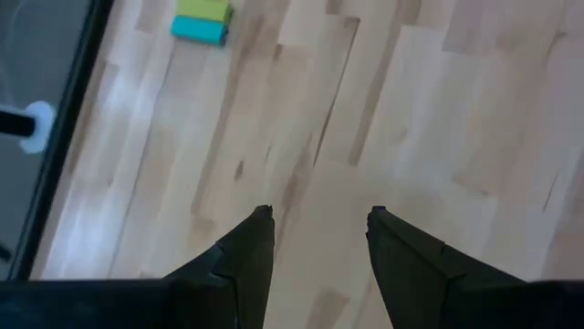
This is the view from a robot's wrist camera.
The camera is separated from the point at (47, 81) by 444mm.
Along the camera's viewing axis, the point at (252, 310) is 74mm out.
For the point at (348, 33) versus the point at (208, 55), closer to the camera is the point at (348, 33).
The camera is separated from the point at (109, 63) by 420mm.
